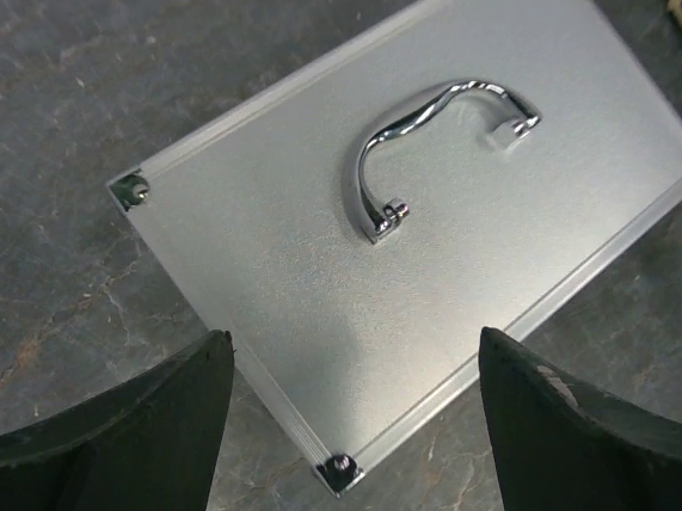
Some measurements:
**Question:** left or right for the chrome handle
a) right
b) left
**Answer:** a)

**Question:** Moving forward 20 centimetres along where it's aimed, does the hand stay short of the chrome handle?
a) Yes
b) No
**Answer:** b)

